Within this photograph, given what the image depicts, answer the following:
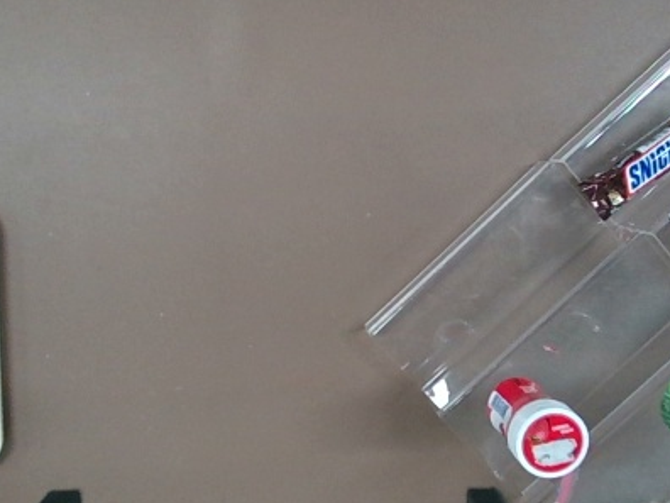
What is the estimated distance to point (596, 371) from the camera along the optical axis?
62.4 centimetres

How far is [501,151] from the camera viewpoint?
609mm

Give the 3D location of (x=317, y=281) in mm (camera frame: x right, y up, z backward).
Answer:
(-16, -28, -616)

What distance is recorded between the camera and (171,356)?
621mm

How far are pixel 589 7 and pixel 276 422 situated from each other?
18.34 inches

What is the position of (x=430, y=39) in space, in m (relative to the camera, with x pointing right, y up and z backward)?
(0.084, 0.187, -0.599)

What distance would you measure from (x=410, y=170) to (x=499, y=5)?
161mm

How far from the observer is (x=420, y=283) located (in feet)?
2.018

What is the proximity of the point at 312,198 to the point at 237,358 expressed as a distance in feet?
0.534

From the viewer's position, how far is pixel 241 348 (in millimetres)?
620

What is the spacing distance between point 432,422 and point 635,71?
0.364 metres

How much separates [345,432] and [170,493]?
0.179 metres

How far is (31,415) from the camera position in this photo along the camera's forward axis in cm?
62.6

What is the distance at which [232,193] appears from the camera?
0.608 metres

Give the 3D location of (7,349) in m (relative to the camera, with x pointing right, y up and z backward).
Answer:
(-0.304, -0.091, -0.619)

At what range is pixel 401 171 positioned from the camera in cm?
60.9

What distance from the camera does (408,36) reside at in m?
0.598

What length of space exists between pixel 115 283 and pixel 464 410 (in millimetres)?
342
